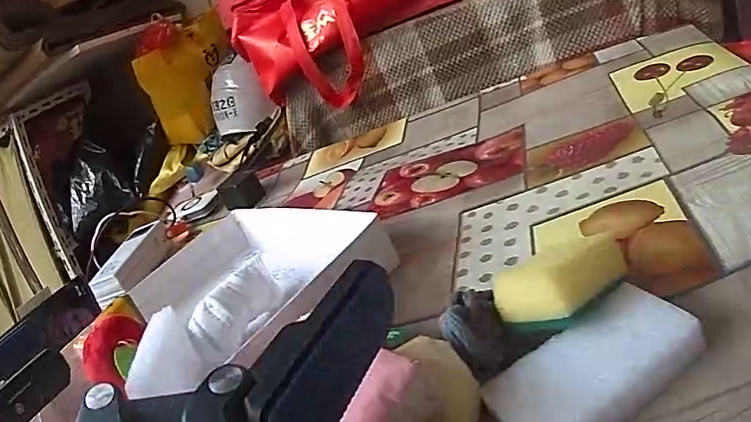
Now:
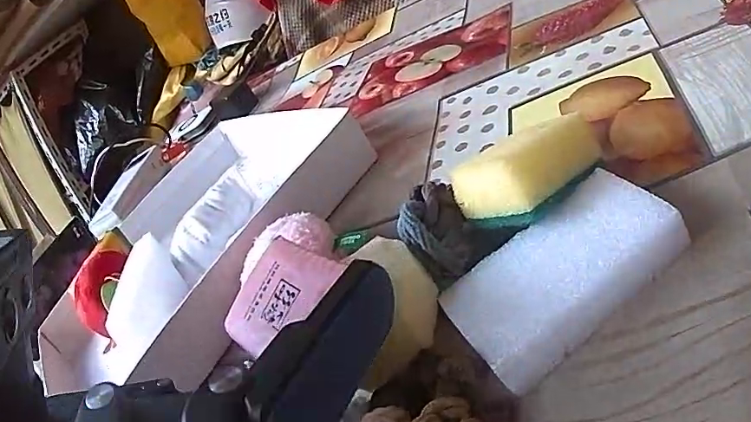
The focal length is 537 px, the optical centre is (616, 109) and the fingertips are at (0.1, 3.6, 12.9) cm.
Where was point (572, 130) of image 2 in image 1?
[604, 247]
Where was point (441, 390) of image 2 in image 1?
out of view
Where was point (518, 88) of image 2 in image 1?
[537, 207]
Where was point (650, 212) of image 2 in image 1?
[672, 319]
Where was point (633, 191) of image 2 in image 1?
[656, 301]
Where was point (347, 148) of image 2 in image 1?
[374, 251]
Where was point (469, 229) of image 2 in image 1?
[508, 331]
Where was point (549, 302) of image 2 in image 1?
[584, 394]
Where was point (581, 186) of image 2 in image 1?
[610, 297]
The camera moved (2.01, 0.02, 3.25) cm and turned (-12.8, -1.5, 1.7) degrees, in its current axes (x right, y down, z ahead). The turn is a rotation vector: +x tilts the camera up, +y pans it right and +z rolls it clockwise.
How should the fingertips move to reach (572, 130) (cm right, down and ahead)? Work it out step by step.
Match in image 1: (604, 247)
Lens distortion: small
With the camera's turn undone = (604, 247) rotated by (12.8, 1.5, -1.7) degrees = (620, 124)
Shift in x = 620 - 572 = 48 px
Pixels from centre = 620 - 616 = 4 px
Depth = (focal length * move right - pixels from centre * move ahead) / shift = (537 * 2.01 - 4 * 3.25) / 48 = (1079.37 - 13) / 48 = 1066.37 / 48 = 22.2 cm
Right of the camera = (x - centre x) * depth / focal length = (572 - 616) * 22.2 / 537 = -1.8 cm
Down from the camera = (y - centre y) * depth / focal length = (130 - 109) * 22.2 / 537 = 0.9 cm
From the fingertips = (right, down, depth) - fingertips = (-1.8, 0.9, 22.2) - (0.1, 3.6, 12.9) = (-1.9, -2.7, 9.3) cm
Between the fingers? no
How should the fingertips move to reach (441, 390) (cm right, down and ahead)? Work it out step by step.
Match in image 1: out of view, so can't triangulate
Depth by eye ≈ 15.8 cm
Right of the camera ≈ -5.9 cm
Down from the camera ≈ 9.6 cm
From the fingertips = (right, down, depth) - fingertips = (-5.9, 9.6, 15.8) - (0.1, 3.6, 12.9) = (-6.0, 6.0, 2.9) cm
Between the fingers? no
